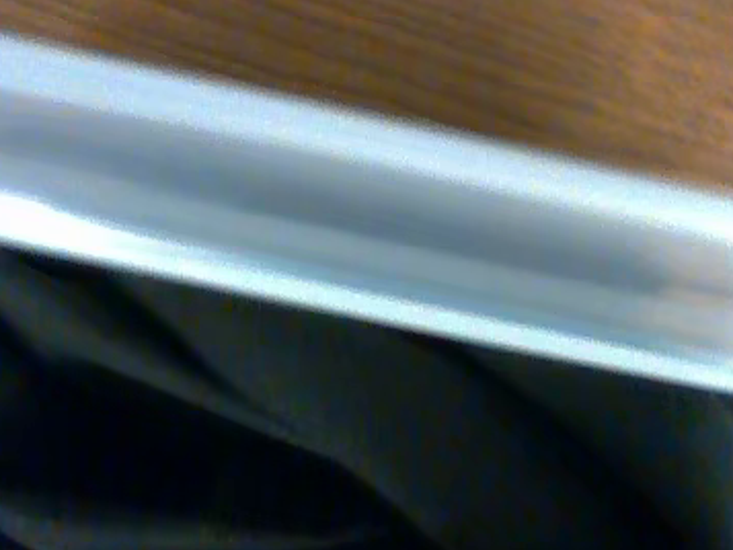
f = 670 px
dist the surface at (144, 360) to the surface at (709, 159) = 152 mm
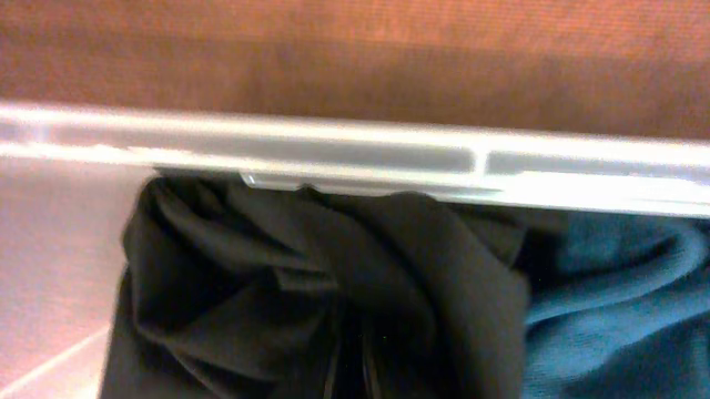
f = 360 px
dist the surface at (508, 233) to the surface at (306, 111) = 126 mm
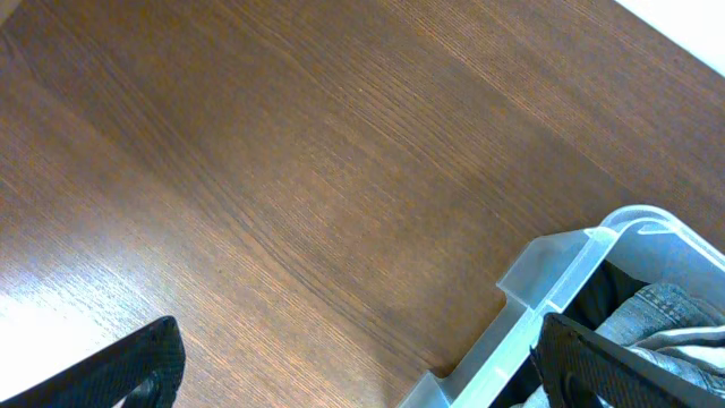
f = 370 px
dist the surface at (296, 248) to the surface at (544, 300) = 220 mm
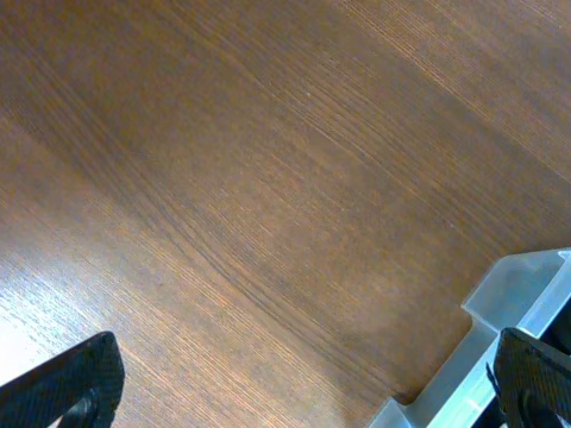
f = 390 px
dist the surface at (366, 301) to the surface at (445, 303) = 72 mm
